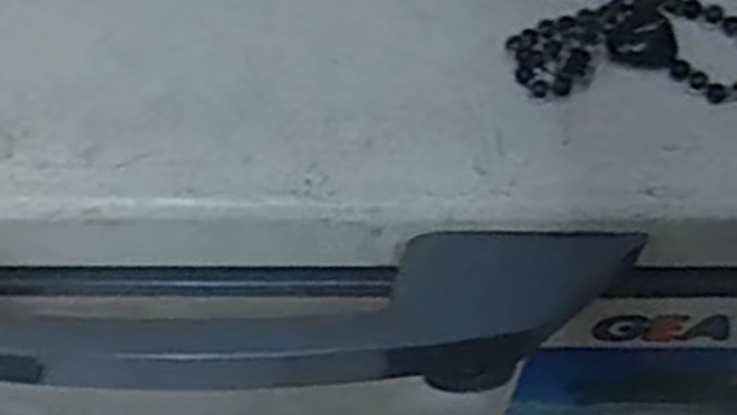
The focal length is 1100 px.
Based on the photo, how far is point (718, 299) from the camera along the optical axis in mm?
478

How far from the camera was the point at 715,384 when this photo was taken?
0.557m

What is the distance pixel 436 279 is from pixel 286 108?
0.312ft

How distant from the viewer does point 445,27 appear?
45.9cm

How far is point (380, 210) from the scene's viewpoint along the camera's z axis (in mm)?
416

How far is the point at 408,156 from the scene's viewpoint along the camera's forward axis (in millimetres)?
421

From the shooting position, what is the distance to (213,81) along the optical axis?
0.432 metres

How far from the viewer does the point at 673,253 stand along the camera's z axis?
0.445m

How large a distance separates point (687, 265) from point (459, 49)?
12.7cm

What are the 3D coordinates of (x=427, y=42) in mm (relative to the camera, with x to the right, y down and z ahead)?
(24, -68, 456)

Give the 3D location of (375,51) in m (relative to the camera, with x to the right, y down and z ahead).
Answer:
(0.003, -0.064, 0.451)

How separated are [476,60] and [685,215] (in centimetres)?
10.0

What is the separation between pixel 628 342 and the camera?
51.0cm

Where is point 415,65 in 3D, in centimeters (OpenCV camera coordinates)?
(1.9, -5.7, 44.6)

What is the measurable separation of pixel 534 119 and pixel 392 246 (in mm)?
74

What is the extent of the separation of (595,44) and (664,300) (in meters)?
0.116

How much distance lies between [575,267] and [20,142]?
0.225 metres

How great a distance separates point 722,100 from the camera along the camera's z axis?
0.438 meters
